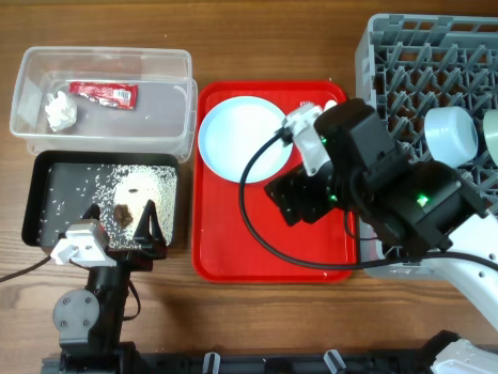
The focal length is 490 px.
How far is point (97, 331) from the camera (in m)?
0.609
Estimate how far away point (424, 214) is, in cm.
43.3
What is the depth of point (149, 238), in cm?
67.9
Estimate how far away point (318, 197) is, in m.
0.593
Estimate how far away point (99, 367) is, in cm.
63.1
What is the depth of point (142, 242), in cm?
68.7
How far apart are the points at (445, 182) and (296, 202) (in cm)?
20.7
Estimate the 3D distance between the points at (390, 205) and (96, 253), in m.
0.429
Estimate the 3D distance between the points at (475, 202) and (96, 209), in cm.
55.7
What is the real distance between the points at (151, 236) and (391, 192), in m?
0.367
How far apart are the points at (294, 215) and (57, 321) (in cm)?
31.4
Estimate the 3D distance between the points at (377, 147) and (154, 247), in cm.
36.4
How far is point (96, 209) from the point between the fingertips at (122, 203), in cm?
4.8
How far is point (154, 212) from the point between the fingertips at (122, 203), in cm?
5.6
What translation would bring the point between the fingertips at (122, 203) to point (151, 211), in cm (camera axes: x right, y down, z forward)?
5.0, 1.1, -2.6
